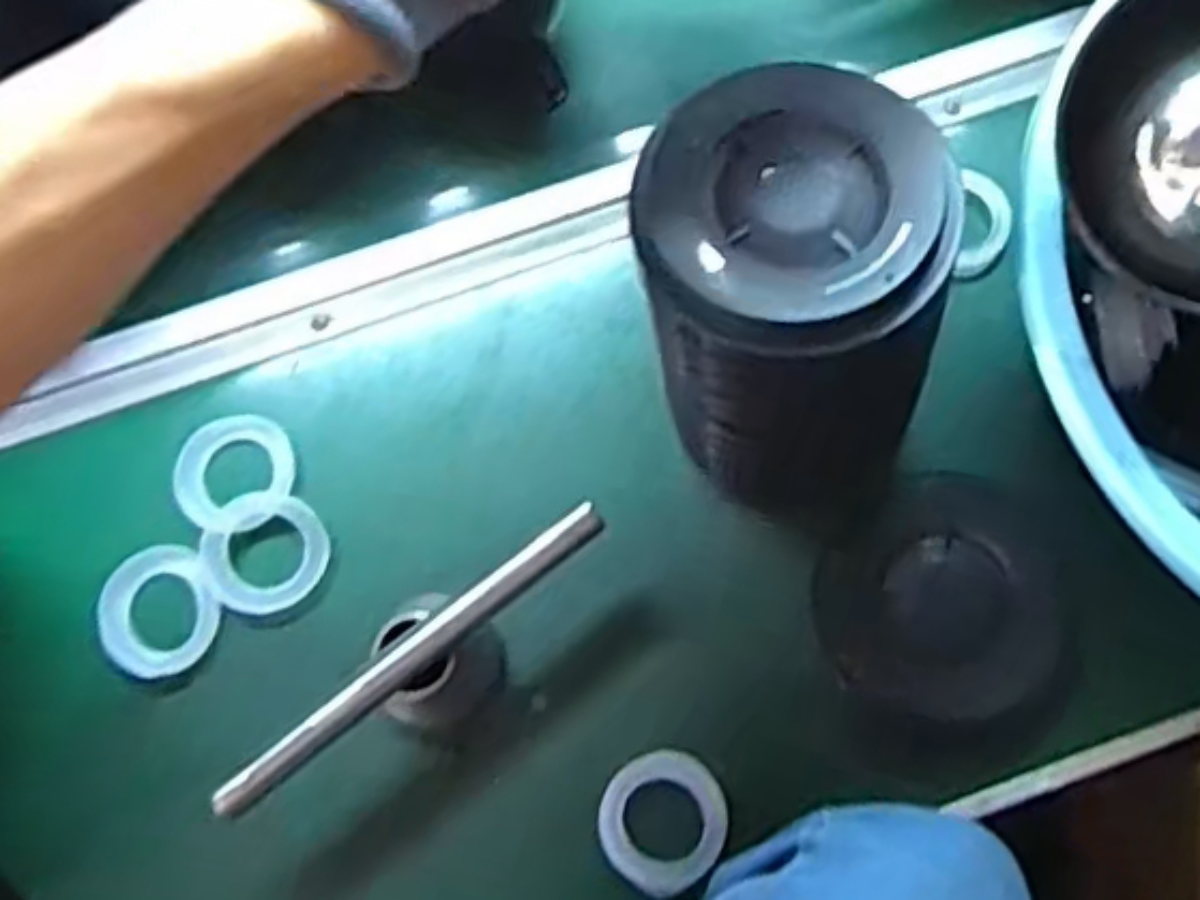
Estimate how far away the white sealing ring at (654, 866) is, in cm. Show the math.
Edges: (663, 748), (663, 899)
True span across the view ≈ 7.1 cm
Span in the image = 899 − 748 = 151 px
Focal length ≈ 1190 px
Depth = focal length × true span ÷ span in the image = 1190 × 7.1 ÷ 151 = 56.0 cm
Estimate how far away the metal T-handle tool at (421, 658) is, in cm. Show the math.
Edges: (215, 816), (596, 511)
True span across the view ≈ 22.5 cm
Span in the image = √((596 − 215)² + (816 − 511)²) = 488 px
Depth = focal length × true span ÷ span in the image = 1190 × 22.5 ÷ 488 = 54.9 cm
